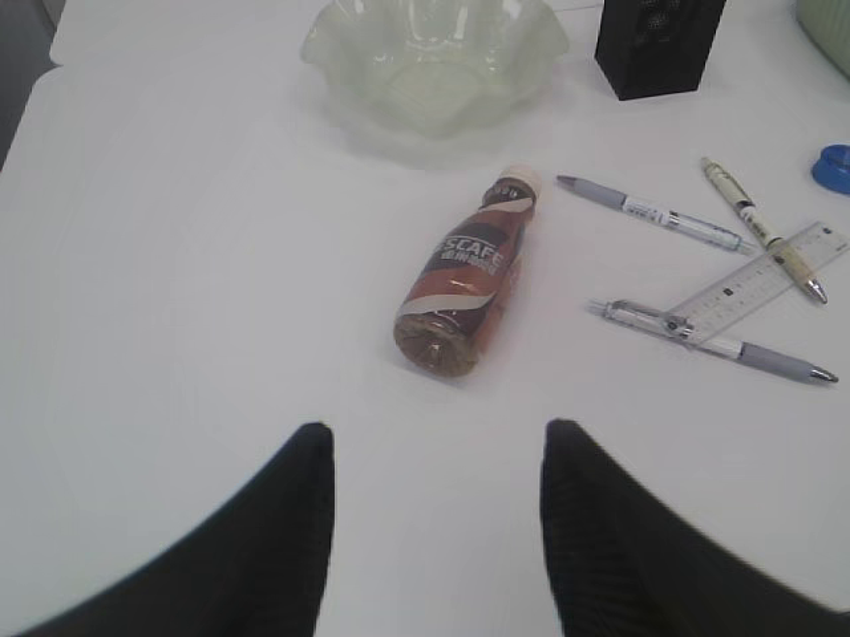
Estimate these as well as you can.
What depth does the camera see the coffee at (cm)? 38.4
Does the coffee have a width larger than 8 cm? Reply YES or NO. NO
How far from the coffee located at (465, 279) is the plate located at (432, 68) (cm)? 30.9
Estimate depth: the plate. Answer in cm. 61.5
